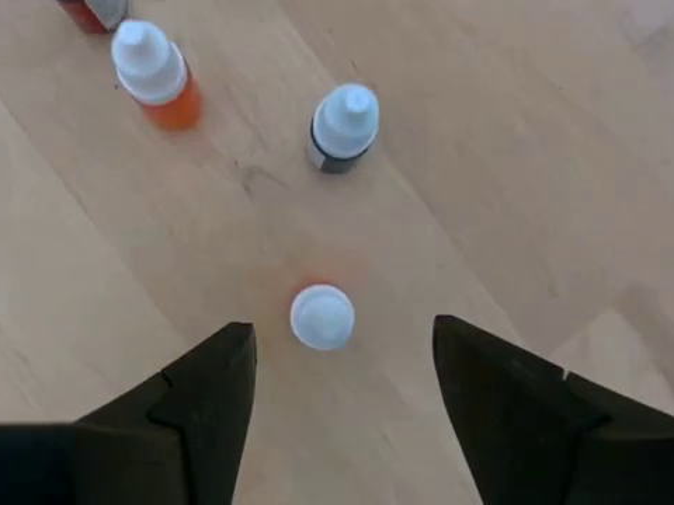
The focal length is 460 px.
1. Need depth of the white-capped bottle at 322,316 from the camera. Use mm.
About 108 mm
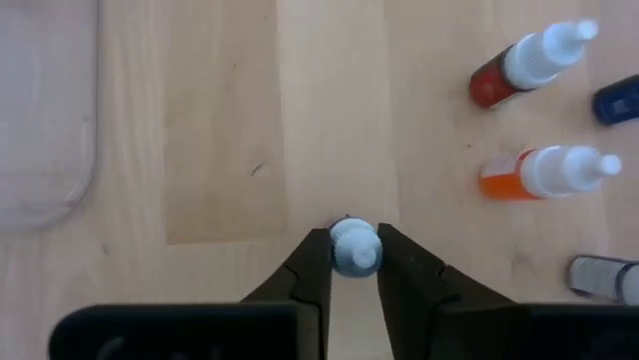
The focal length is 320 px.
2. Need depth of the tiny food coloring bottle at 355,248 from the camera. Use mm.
About 89 mm
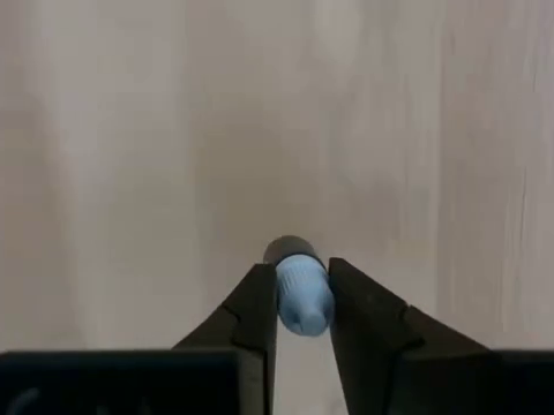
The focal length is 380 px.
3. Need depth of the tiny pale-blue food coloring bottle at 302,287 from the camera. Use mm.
About 86 mm
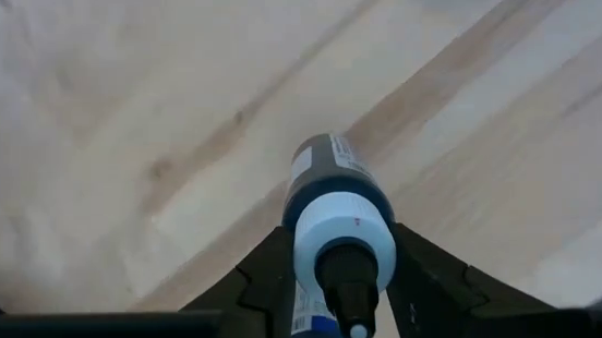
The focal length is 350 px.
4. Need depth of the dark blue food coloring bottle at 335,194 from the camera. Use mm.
About 102 mm
